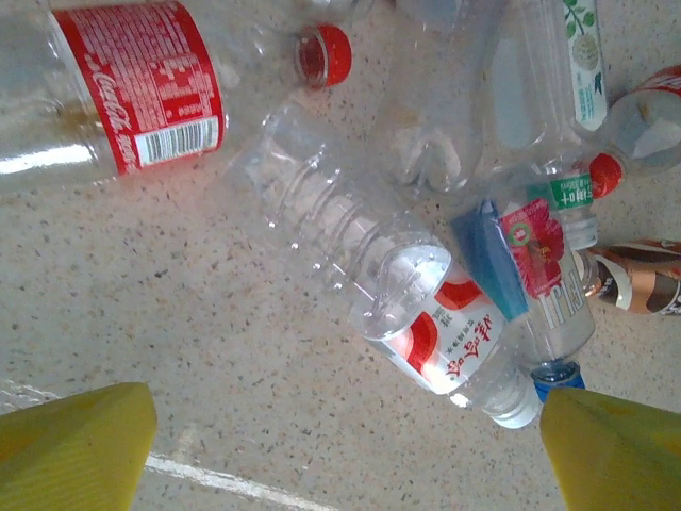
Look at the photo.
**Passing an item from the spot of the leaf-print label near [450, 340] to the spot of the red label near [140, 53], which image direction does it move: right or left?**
Left.

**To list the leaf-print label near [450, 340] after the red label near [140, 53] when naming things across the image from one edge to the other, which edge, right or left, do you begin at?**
Left.

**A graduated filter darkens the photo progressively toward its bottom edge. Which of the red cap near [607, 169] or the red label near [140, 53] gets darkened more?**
The red cap.

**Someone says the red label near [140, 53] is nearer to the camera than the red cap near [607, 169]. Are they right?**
Yes.

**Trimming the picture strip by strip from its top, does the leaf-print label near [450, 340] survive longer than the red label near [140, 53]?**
Yes.

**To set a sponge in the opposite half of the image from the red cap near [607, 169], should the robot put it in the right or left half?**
Left.

